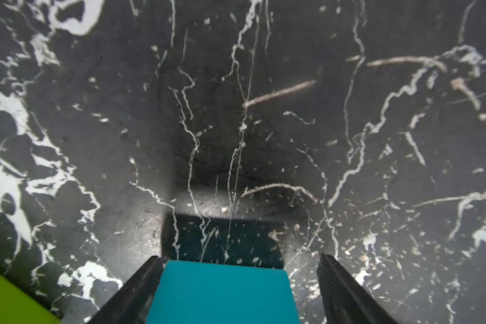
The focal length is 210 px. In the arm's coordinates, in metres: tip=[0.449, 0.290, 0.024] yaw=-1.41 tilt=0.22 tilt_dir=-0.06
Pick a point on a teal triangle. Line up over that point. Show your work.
Teal triangle: at (223, 298)
Where the gripper would land: (245, 266)
Gap right in the picture ≈ -0.010 m
Gap up in the picture ≈ -0.003 m
Picture right, in the arm's axes = (cos(yaw), sin(yaw)) = (cos(-1.41), sin(-1.41)) = (0.160, -0.987)
Picture up, in the arm's axes = (-sin(yaw), cos(yaw)) = (0.987, 0.160)
Move = gap right · picture right + gap up · picture up = -0.010 · (0.160, -0.987) + (-0.003) · (0.987, 0.160) = (-0.005, 0.009) m
New position = tip + move = (0.449, 0.290) + (-0.005, 0.009) = (0.444, 0.299) m
Length of the move = √((-0.005)² + 0.009²) = 0.010 m
Lined up before moving (within 0.02 m)? 0.010 < 0.02, so yes
